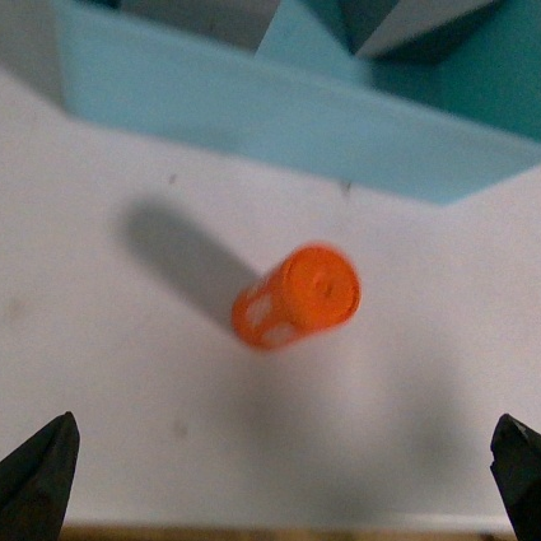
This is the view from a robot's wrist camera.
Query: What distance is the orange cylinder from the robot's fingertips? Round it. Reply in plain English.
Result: The orange cylinder lies roughly 15 centimetres from the fingertips.
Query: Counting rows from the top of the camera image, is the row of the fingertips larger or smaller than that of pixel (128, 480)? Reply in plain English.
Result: The row number is smaller for the fingertips.
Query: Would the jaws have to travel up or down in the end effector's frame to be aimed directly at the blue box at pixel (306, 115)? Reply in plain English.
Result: In the end effector's frame, the vertical direction toward the blue box at pixel (306, 115) is up.
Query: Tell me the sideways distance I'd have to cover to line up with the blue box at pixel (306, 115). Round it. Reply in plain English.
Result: Relative to the jaws, the side-to-side position of the blue box is 4 centimetres to the right.
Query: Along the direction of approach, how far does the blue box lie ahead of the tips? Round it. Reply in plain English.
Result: The forward distance from the fingertips along the gripper's axis to the blue box is 23 centimetres.
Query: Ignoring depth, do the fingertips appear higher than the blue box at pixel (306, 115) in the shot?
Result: No.
